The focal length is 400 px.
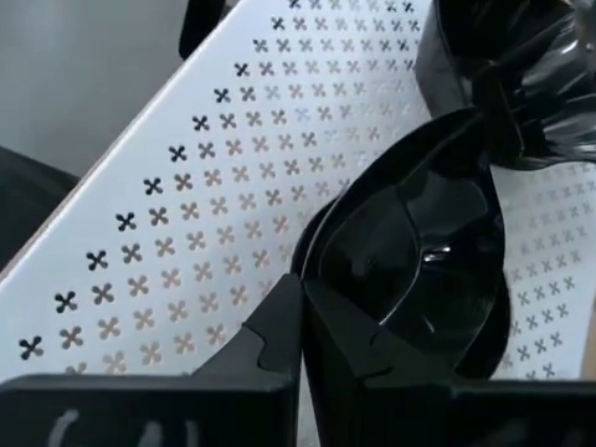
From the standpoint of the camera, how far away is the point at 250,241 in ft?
0.401

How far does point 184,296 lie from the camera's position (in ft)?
0.362

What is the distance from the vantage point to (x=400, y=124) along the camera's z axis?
157mm

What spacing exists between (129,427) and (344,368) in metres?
0.041

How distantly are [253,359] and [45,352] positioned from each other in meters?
0.064

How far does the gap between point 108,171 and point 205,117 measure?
0.033 meters

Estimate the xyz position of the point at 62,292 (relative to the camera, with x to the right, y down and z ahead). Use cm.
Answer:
(-5.9, 1.7, 9.6)

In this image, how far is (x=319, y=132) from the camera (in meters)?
0.140

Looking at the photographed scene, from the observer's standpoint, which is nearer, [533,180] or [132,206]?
[132,206]

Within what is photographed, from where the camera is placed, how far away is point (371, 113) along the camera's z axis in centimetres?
15.1

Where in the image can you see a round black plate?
(430,268)

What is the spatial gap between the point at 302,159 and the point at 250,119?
2.1cm

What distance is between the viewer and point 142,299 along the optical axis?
105 millimetres

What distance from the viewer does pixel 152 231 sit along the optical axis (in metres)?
0.109

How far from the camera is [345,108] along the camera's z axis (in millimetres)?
146

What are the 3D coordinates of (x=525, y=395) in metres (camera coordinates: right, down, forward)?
(0.020, 0.015, 0.037)

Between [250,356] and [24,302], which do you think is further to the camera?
[24,302]

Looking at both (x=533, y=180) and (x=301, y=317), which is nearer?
(x=301, y=317)
